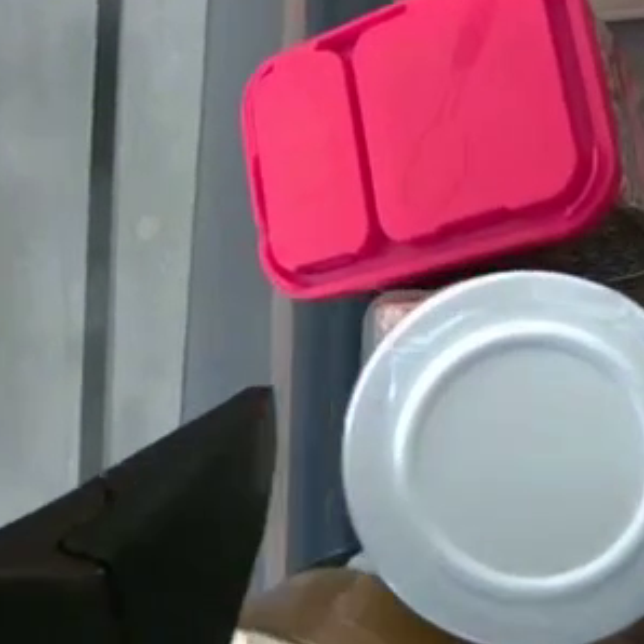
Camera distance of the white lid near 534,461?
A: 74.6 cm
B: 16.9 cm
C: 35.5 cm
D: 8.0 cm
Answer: D
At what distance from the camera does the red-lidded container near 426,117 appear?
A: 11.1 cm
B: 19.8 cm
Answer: A
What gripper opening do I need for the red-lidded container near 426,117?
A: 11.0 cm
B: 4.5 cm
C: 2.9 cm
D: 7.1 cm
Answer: B
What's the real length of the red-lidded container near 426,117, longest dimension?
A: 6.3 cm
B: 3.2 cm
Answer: A
